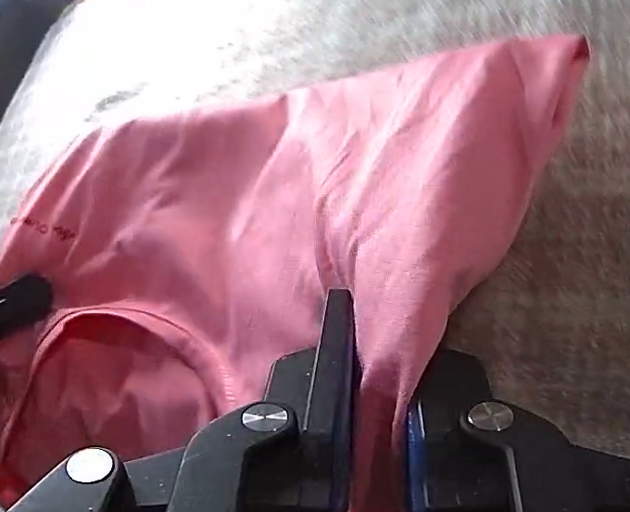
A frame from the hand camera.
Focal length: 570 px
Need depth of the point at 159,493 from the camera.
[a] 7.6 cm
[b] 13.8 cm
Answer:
a
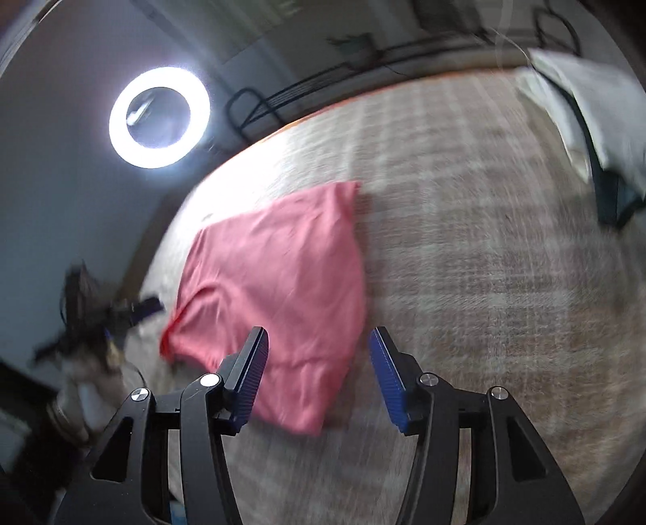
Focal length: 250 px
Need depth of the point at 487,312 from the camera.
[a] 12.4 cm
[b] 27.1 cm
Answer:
a
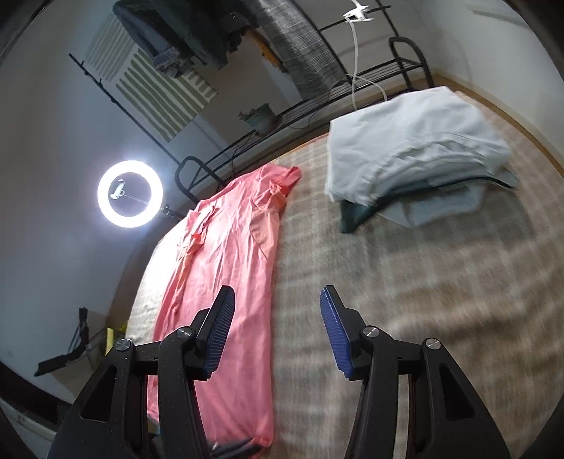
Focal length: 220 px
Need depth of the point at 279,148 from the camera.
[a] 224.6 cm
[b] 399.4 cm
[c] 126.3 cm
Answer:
c
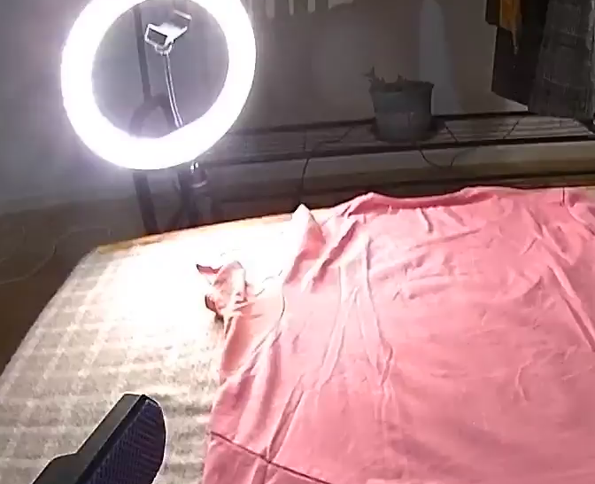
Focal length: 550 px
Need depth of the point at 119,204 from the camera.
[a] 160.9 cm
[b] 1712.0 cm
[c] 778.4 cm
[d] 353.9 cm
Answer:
a
